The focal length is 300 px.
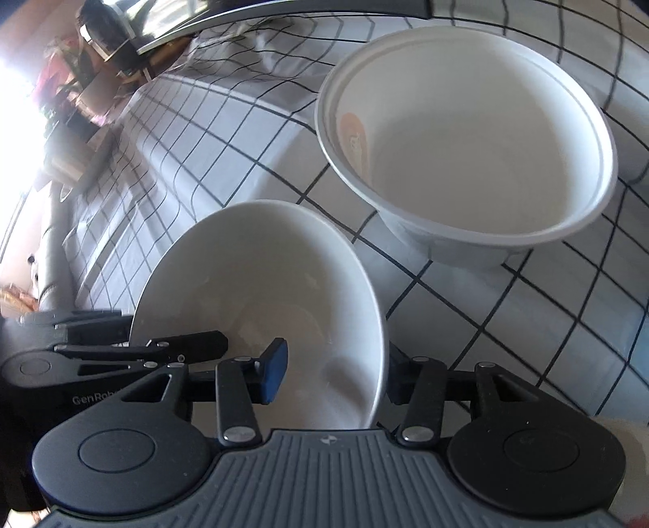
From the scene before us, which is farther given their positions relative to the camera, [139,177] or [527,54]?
[139,177]

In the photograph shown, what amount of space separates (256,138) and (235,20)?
21.2cm

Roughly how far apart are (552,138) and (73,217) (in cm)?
71.8

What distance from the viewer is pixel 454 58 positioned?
0.139 metres

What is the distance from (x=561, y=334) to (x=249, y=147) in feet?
0.802

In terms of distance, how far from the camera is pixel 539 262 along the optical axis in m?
0.151

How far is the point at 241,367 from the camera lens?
9.4cm

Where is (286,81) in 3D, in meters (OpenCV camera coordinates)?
(-0.036, -0.166, 0.224)

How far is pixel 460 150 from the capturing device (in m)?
0.190

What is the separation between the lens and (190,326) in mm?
182

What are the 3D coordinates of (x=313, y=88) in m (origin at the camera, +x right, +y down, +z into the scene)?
(-0.012, -0.151, 0.215)

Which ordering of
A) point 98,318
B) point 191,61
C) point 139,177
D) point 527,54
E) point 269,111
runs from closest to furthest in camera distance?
point 527,54, point 98,318, point 269,111, point 139,177, point 191,61

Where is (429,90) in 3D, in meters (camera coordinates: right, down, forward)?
(0.065, -0.118, 0.163)

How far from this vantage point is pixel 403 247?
0.183 meters

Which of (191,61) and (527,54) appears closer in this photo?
(527,54)

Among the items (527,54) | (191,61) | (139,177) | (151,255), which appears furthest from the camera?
(191,61)

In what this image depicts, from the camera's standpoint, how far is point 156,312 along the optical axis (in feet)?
0.578

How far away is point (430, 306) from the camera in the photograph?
168 millimetres

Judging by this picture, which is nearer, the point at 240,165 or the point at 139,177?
the point at 240,165

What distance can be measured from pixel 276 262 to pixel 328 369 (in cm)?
6.1

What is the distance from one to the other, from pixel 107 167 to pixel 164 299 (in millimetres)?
472

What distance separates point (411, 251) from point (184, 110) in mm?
300

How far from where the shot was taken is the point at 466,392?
0.083 metres
